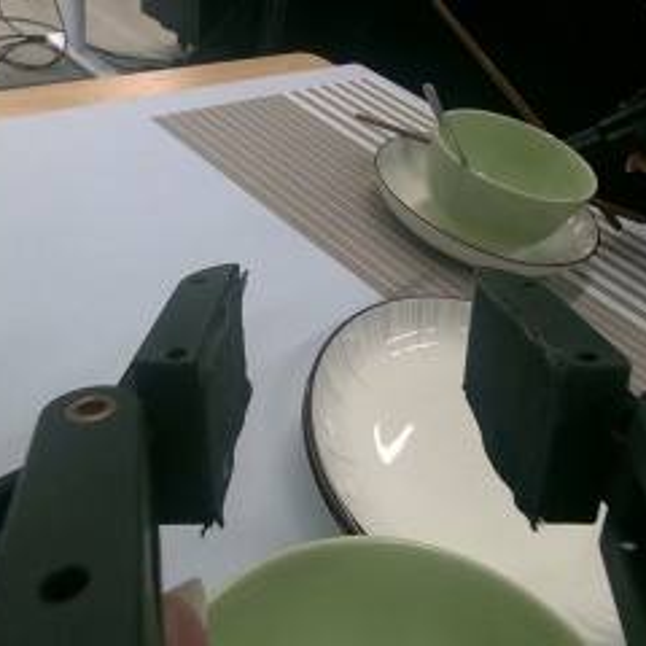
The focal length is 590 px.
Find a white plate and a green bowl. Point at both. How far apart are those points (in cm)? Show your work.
White plate: pixel (539, 259), depth ≈ 41.4 cm
Green bowl: pixel (351, 590), depth ≈ 15.3 cm
Difference in the image plane ≈ 18.8 cm
Depth difference = 41.4 - 15.3 = 26.1 cm
Straight-line distance = √(difference in the image plane² + depth difference²) = √(18.8² + 26.1²) = 32.2 cm
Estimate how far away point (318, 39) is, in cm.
165.5
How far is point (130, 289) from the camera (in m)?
0.326
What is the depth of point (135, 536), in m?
0.054
